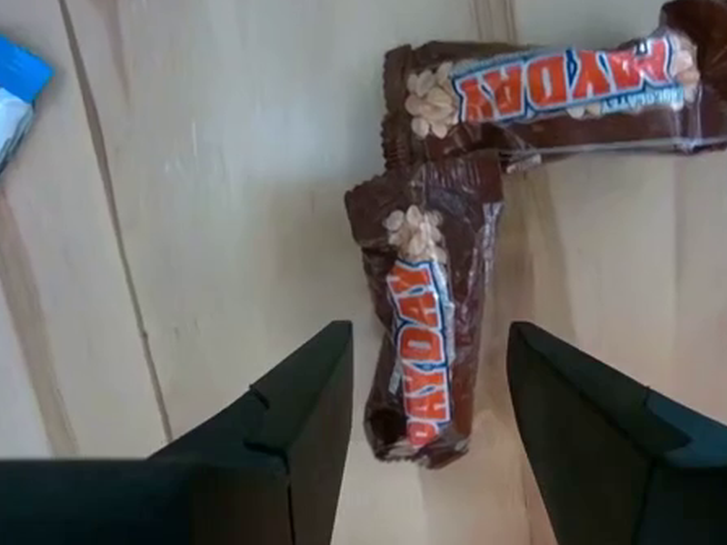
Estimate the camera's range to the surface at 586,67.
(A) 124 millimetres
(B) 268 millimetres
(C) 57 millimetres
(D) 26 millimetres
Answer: A
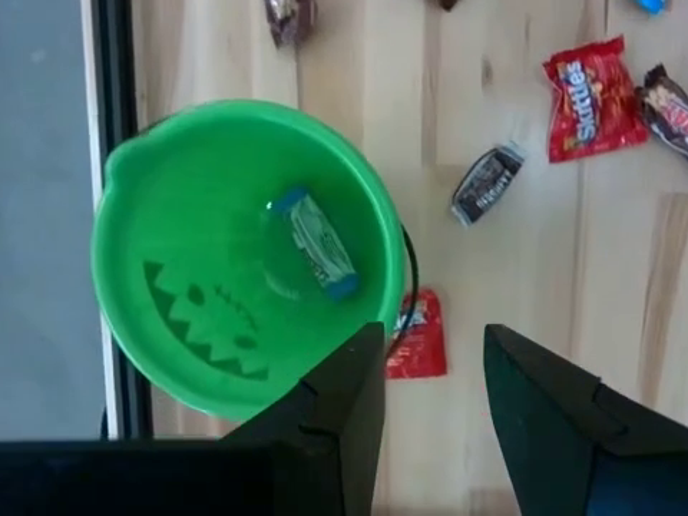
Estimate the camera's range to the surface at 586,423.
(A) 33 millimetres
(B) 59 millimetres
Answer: B
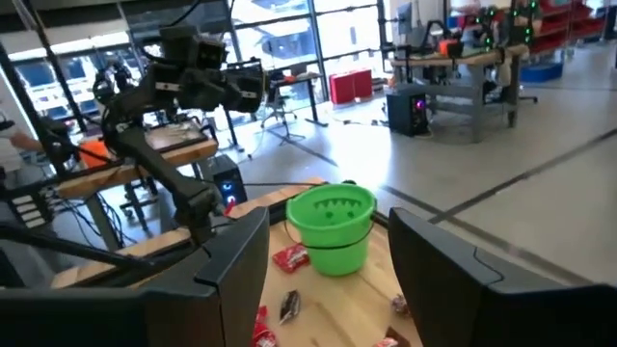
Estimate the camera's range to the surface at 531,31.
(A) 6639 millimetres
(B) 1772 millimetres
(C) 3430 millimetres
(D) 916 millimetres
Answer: C
